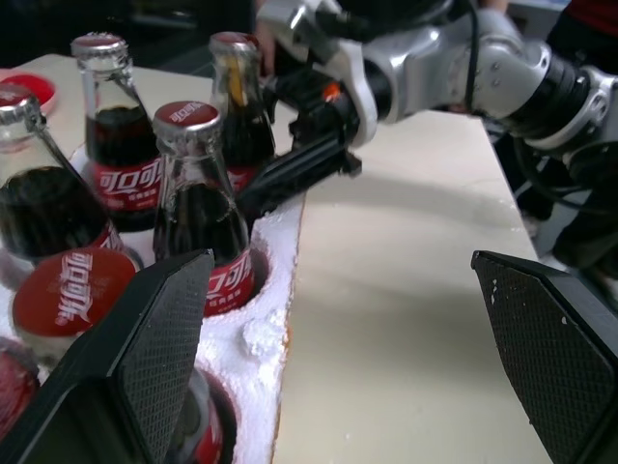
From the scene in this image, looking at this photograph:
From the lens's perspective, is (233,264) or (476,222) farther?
(476,222)

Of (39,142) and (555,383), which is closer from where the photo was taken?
(555,383)

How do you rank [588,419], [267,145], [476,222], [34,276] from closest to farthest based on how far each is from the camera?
[588,419] < [34,276] < [267,145] < [476,222]

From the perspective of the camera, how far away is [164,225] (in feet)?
0.579

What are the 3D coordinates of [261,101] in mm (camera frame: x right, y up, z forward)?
(-29, 81, 230)

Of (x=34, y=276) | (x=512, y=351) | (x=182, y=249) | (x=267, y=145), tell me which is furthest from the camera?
(x=267, y=145)

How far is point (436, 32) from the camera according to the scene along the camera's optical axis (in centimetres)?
25.9

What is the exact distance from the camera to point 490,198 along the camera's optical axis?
0.462 m

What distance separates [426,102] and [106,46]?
8.34 inches

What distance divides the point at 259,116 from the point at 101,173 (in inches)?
4.32

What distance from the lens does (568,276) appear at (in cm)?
7.6

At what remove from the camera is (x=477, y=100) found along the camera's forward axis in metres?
0.278

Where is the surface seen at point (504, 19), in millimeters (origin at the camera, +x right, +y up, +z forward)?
(136, 150, 261)

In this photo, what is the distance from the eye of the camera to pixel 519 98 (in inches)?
10.66

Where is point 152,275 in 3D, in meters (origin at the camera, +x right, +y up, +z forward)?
(-0.032, -0.008, 0.077)

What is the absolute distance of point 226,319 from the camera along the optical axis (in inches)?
7.37

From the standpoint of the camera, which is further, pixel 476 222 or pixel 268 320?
pixel 476 222

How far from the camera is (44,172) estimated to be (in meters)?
0.173

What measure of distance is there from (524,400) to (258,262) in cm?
16.4

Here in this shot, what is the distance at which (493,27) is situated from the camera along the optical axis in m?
0.254

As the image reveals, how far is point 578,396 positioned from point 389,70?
0.235 m

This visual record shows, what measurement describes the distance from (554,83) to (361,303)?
0.216m

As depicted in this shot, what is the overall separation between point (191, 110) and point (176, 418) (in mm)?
125
